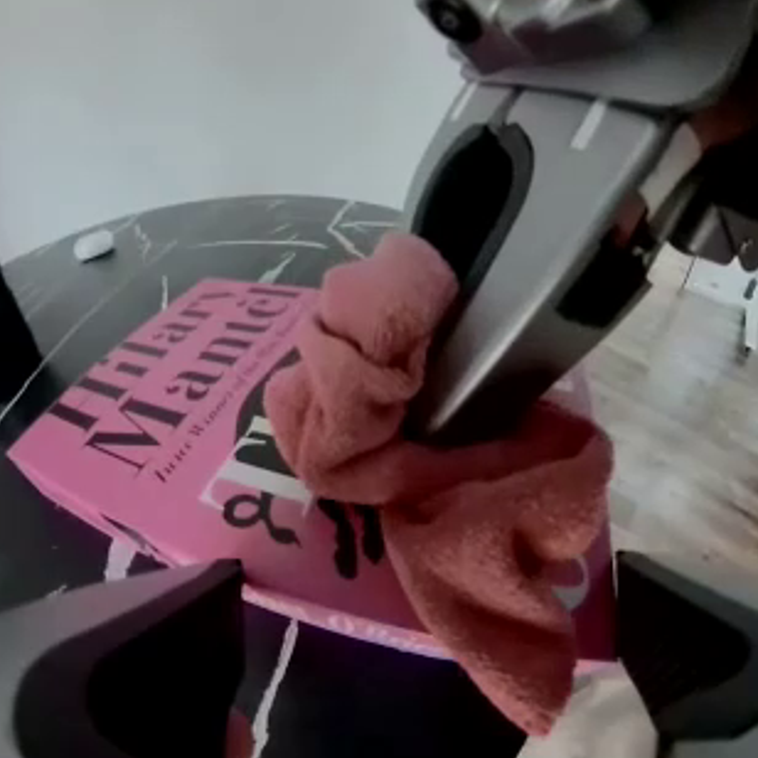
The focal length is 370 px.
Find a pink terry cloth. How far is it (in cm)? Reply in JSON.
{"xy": [348, 387], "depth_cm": 8.8}
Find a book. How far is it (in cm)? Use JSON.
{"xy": [156, 449], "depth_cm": 11.7}
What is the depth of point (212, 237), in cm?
37.4
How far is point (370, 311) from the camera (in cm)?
9.1
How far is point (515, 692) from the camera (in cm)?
6.7
